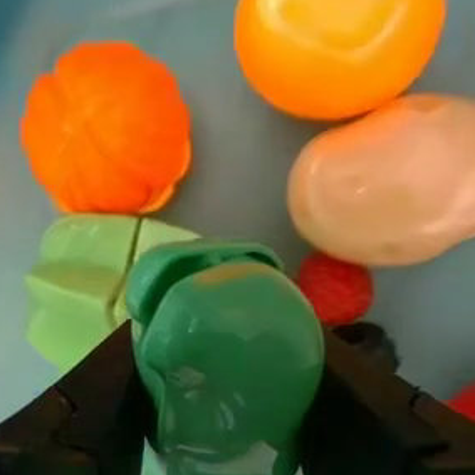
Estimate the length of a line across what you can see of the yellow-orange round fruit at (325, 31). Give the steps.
Real size ≈ 5.0 cm
Opposite edges: (235, 31), (442, 31)
Apparent size = 442 - 235 = 207 px
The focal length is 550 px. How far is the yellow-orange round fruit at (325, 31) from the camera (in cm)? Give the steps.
Distance = focal length * real size / apparent size = 550 * 5.0 / 207 = 13.3 cm
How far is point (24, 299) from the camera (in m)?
0.197
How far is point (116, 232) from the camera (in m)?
0.149
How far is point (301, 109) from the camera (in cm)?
14.1
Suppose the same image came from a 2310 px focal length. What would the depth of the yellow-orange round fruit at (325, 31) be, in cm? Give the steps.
Distance = focal length * real size / apparent size = 2310 * 5.0 / 207 = 55.8 cm
